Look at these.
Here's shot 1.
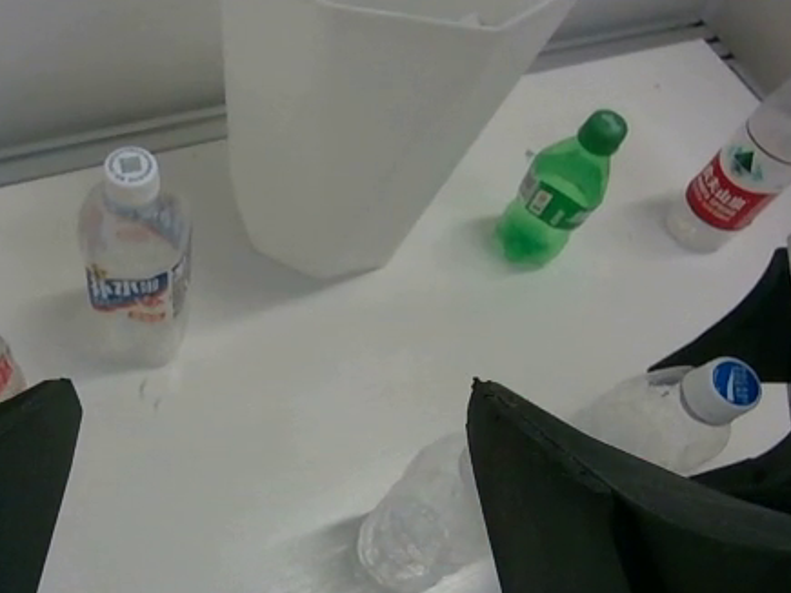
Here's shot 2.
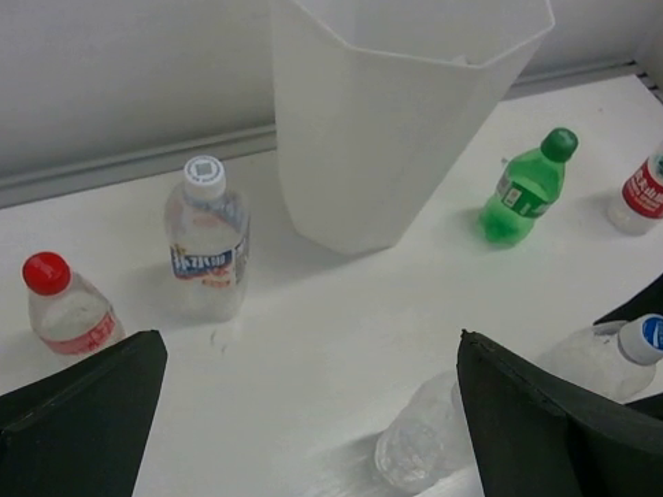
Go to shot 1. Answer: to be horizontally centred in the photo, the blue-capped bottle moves left.
